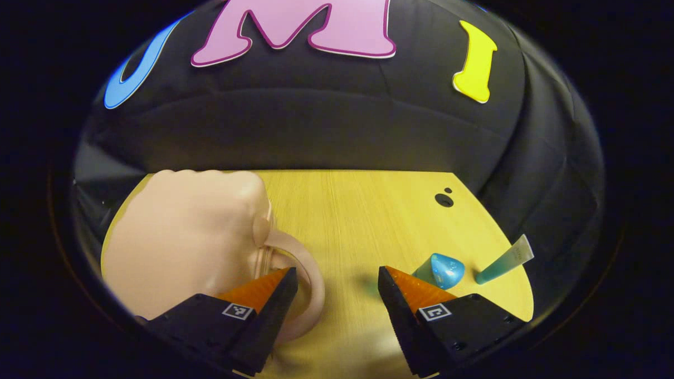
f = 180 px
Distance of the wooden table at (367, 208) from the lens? Somewhere near 37.0 cm.
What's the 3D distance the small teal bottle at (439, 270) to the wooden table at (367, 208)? I'd say 25.6 cm.
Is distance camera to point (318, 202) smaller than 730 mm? Yes
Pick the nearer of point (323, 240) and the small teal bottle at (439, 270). The small teal bottle at (439, 270) is closer to the camera.
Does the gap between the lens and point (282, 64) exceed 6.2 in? Yes
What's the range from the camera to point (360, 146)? Looks like 39.2 cm.
